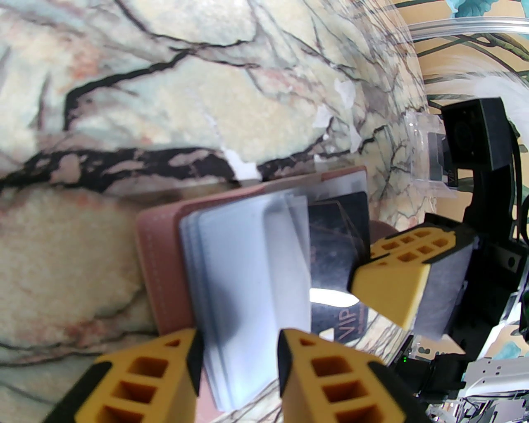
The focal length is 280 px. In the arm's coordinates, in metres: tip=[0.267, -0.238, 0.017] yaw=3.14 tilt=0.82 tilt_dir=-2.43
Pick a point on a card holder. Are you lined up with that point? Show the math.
Card holder: pixel (153, 264)
Where the gripper would land if lowered straight down: (215, 326)
Gap right in the image ≈ -0.021 m
Gap up in the image ≈ 0.026 m
Image right, in the arm's axes = (cos(yaw), sin(yaw)) = (cos(3.14), sin(3.14)) = (-1.000, 0.002)
Image up, in the arm's axes = (-sin(yaw), cos(yaw)) = (-0.002, -1.000)
Move = gap right × image right + gap up × image up = -0.021 × (-1.000, 0.002) + 0.026 × (-0.002, -1.000) = (0.021, -0.026) m
New position = tip + move = (0.267, -0.238) + (0.021, -0.026) = (0.288, -0.264) m
Length of the move = √(0.021² + (-0.026)²) = 0.033 m
Lined up (within 0.02 m)? 0.033 ≥ 0.02, so no
